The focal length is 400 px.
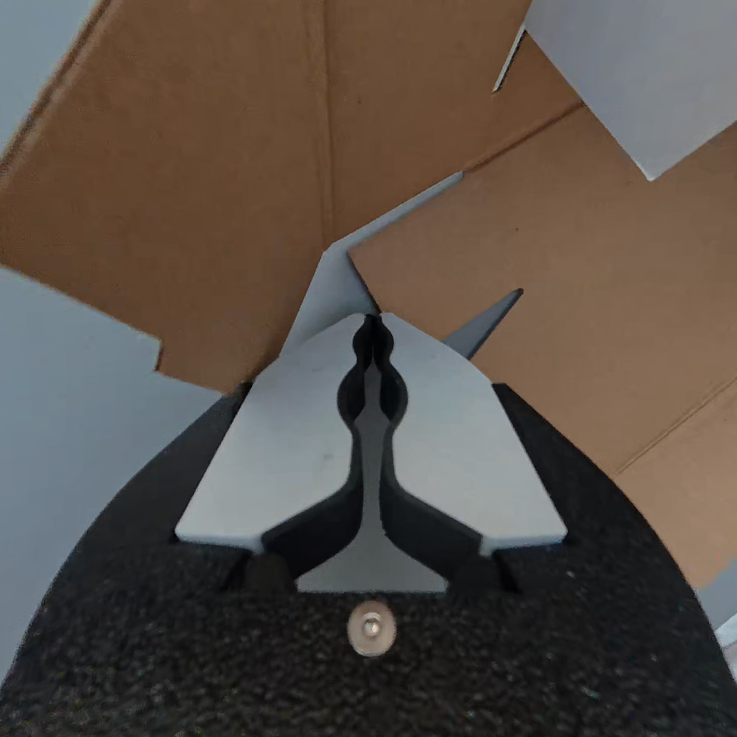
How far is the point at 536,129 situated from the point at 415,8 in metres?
0.101

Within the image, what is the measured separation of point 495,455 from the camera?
0.252 feet

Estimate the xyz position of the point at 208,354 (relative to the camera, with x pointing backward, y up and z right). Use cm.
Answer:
(-8.2, 0.3, -3.2)

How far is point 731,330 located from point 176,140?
0.247 m

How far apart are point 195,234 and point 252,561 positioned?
48mm

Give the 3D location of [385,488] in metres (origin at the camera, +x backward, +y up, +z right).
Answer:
(-0.075, -0.022, 0.003)

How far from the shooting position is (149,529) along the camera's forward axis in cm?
6.5

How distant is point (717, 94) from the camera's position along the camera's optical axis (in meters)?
0.063

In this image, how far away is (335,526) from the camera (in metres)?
0.071

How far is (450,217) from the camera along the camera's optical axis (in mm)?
142

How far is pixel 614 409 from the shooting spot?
0.182m

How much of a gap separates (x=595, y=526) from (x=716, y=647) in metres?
0.018

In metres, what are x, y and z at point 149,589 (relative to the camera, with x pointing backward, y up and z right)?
(-0.058, -0.031, -0.031)

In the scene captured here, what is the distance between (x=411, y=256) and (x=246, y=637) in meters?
0.121

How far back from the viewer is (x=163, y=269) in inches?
2.23

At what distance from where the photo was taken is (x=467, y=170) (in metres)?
0.139

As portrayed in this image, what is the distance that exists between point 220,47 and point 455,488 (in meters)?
0.070

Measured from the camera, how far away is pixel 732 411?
196 millimetres
